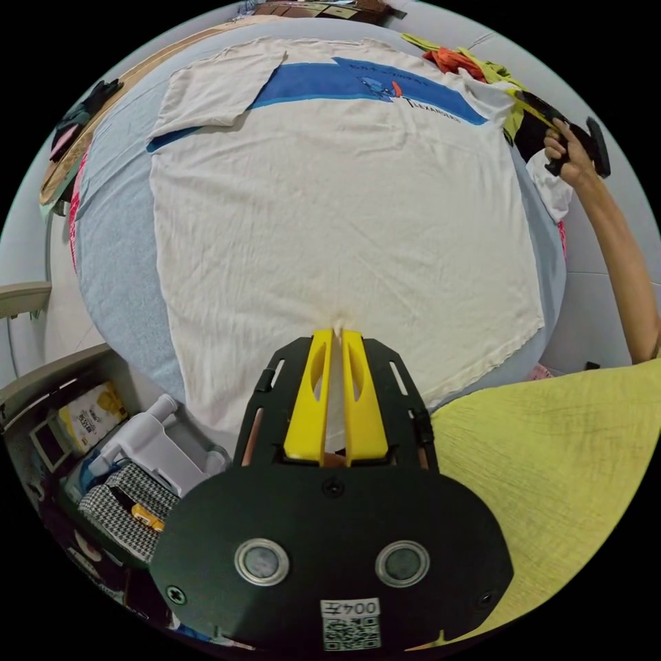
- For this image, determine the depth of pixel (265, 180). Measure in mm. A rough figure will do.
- Roughly 149 millimetres
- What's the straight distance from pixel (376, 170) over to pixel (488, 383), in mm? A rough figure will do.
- Roughly 360 millimetres
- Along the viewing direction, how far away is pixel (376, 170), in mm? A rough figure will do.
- Roughly 169 millimetres
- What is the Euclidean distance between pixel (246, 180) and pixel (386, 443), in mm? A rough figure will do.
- Roughly 237 millimetres
